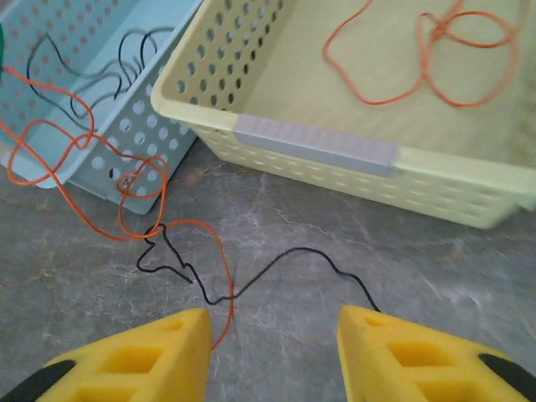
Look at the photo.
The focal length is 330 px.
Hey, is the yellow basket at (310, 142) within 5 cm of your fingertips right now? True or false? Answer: false
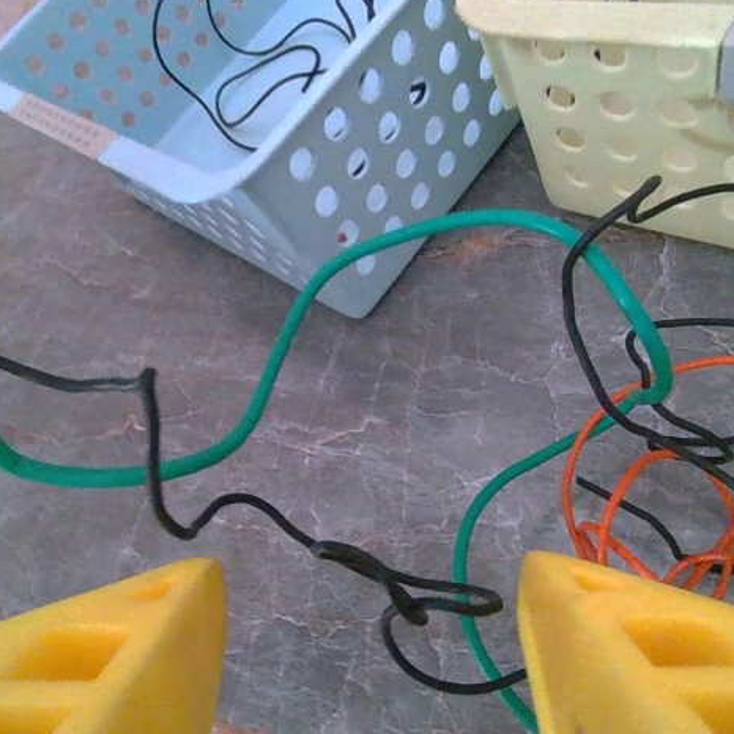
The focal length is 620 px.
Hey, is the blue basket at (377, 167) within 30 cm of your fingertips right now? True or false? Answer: true
